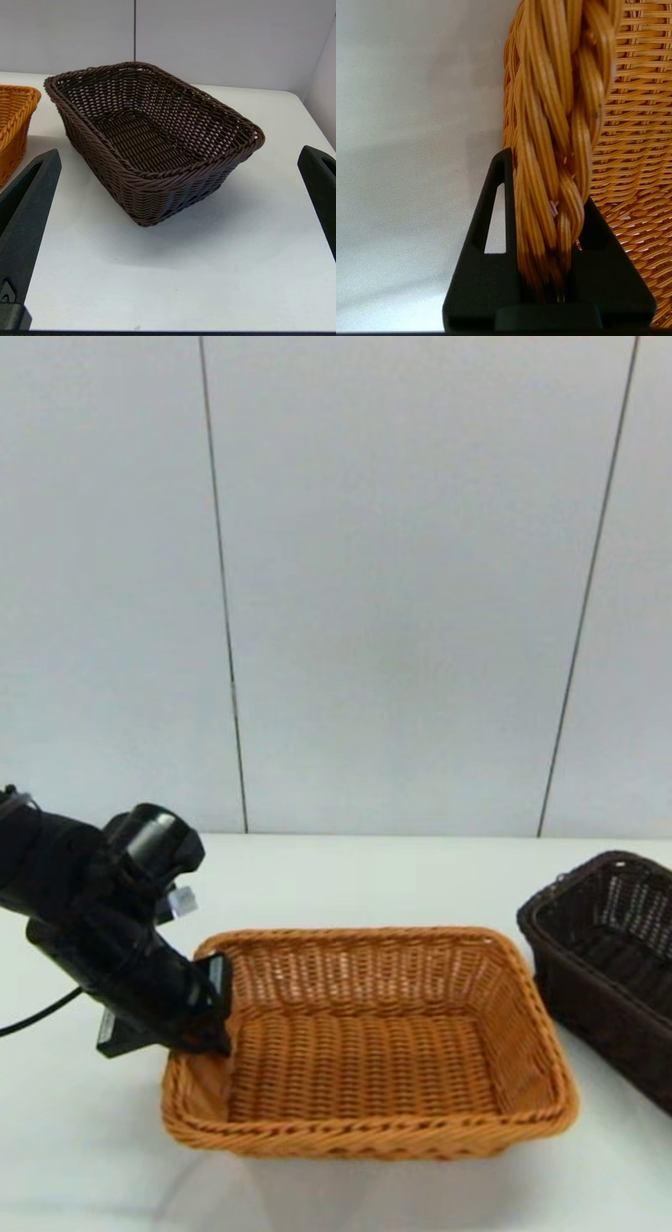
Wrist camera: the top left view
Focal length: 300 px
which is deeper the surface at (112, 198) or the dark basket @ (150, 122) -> Farther: the dark basket @ (150, 122)
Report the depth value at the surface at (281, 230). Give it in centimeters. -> It's 36.8 cm away.
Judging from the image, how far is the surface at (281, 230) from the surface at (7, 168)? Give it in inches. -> I'd say 13.9 in.
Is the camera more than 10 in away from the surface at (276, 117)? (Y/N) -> Y
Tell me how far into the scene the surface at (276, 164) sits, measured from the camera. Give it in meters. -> Depth: 0.476 m.
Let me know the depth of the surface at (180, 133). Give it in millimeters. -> I'd estimate 481 mm.
